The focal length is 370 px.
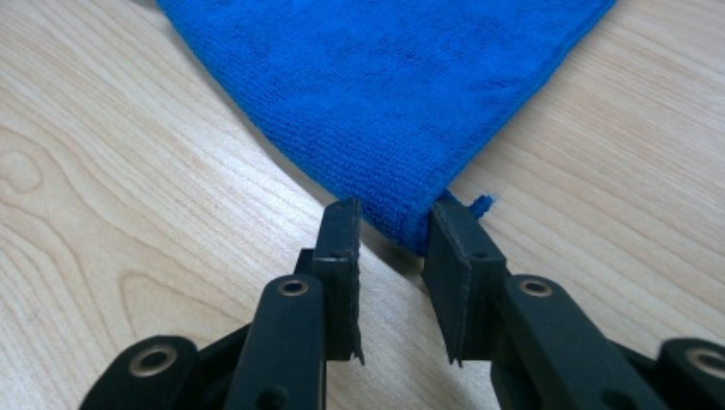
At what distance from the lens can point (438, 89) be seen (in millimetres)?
143

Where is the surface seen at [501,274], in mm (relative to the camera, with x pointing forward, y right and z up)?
(72, 27, -13)

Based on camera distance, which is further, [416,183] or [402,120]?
[402,120]

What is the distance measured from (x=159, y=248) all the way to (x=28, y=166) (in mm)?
67

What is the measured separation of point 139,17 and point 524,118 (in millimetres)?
184

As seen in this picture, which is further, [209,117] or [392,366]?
[209,117]

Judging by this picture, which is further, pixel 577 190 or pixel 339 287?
pixel 577 190

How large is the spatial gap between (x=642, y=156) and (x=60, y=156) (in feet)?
0.717

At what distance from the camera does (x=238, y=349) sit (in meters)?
0.065

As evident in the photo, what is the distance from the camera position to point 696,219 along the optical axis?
0.407 ft

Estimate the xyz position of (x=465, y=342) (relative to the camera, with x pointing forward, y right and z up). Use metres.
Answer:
(0.075, 0.021, -0.028)

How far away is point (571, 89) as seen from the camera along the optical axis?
0.501 feet

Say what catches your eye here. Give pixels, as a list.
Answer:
- small loose thread (479, 204)

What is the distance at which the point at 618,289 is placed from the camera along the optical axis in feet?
0.373

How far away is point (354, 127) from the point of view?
0.125 meters

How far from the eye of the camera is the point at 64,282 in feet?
0.384

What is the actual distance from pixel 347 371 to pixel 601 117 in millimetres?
134

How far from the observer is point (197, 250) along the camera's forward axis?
12.2 cm
